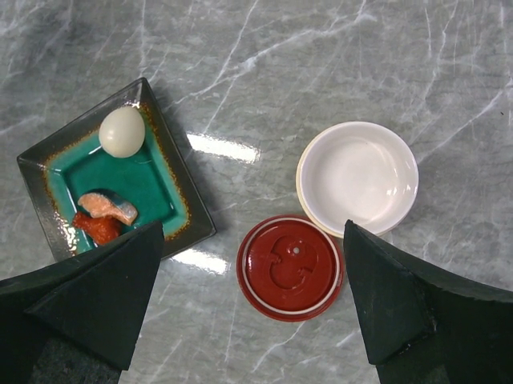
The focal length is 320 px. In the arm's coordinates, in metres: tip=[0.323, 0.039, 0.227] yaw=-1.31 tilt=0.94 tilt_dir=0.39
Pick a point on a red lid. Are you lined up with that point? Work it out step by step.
Red lid: at (290, 268)
Where the gripper would land, going straight down: (293, 216)
Error right in the picture ≈ -0.005 m
Error up in the picture ≈ -0.059 m
Picture right, in the arm's axes = (cos(yaw), sin(yaw)) = (cos(-1.31), sin(-1.31)) = (0.258, -0.966)
Picture up, in the arm's axes = (-sin(yaw), cos(yaw)) = (0.966, 0.258)
Move = error right · picture right + error up · picture up = -0.005 · (0.258, -0.966) + (-0.059) · (0.966, 0.258) = (-0.058, -0.010) m
Target = tip + move = (0.323, 0.039) + (-0.058, -0.010) = (0.265, 0.029) m
Distance to move = √((-0.058)² + (-0.010)²) = 0.059 m
Lined up (within 0.02 m)? 0.059 ≥ 0.02, so no
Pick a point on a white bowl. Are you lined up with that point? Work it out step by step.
White bowl: at (357, 177)
Where the gripper would land, going straight down: (293, 216)
Error right in the picture ≈ 0.068 m
Error up in the picture ≈ 0.042 m
Picture right, in the arm's axes = (cos(yaw), sin(yaw)) = (cos(-1.31), sin(-1.31)) = (0.258, -0.966)
Picture up, in the arm's axes = (-sin(yaw), cos(yaw)) = (0.966, 0.258)
Move = error right · picture right + error up · picture up = 0.068 · (0.258, -0.966) + 0.042 · (0.966, 0.258) = (0.058, -0.055) m
Target = tip + move = (0.323, 0.039) + (0.058, -0.055) = (0.381, -0.016) m
Distance to move = √(0.058² + (-0.055)²) = 0.080 m
Lined up (within 0.02 m)? 0.080 ≥ 0.02, so no
